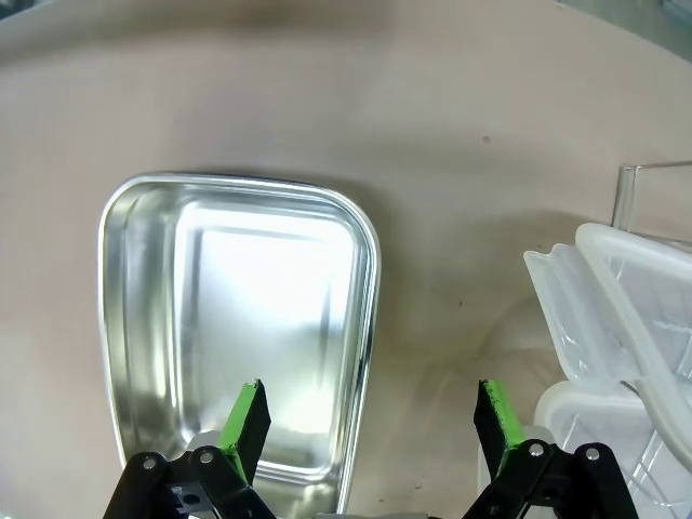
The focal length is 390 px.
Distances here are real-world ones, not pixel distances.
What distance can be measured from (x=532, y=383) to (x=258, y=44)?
24.4 cm

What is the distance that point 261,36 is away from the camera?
0.609 ft

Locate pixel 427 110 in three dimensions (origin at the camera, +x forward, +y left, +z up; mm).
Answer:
(185, -42, 79)

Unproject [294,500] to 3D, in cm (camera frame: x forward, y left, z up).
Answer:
(23.0, 3.4, -15.6)

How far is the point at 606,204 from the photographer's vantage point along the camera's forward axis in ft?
0.595

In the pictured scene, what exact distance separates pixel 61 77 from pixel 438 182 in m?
0.262

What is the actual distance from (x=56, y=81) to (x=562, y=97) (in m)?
0.324

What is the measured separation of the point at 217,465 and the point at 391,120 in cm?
16.9

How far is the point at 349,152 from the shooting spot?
0.192 metres

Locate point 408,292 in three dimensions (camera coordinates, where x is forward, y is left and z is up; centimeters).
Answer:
(20.1, -3.2, -1.3)

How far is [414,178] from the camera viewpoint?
0.191 m

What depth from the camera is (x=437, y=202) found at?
0.192 m

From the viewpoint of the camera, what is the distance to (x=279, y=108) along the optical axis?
0.192 m

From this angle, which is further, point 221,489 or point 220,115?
point 220,115

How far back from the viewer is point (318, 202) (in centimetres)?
18.9

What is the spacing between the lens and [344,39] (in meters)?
0.182

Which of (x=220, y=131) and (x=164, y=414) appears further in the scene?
(x=164, y=414)

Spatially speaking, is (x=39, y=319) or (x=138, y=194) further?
(x=39, y=319)

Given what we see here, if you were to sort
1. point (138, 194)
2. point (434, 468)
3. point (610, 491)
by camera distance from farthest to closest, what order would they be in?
point (434, 468) → point (138, 194) → point (610, 491)

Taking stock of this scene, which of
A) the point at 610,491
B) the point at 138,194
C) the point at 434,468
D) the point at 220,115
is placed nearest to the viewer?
the point at 610,491

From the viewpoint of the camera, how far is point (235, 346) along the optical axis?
0.701 feet

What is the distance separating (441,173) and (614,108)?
113 millimetres

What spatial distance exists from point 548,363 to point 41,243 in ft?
1.119
